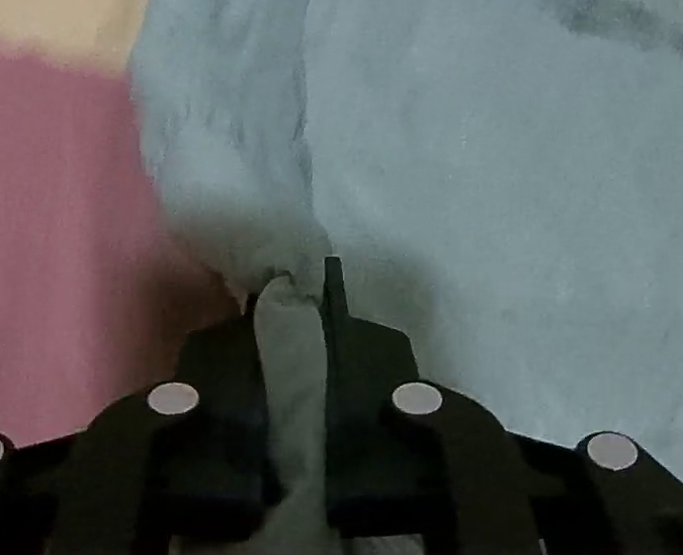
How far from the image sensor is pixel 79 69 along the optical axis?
196mm

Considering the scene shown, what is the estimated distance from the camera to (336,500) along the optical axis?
0.08 m

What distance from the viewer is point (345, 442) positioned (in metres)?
0.09

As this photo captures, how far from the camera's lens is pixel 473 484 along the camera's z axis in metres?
0.07

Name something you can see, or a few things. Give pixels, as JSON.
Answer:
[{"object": "pale blue quilted jacket", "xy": [481, 79]}]

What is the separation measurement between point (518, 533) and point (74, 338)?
13.3 centimetres

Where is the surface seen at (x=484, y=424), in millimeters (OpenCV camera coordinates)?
(20, 22, 85)

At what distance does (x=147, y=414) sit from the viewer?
0.270ft

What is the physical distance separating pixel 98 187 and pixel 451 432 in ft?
0.47

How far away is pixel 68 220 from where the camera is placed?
0.568 feet

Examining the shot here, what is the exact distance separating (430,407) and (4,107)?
17.0cm

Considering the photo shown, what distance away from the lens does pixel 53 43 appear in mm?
197

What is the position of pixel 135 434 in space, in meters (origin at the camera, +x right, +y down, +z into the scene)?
(-0.027, 0.022, 0.078)

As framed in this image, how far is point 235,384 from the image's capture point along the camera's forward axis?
0.09 m
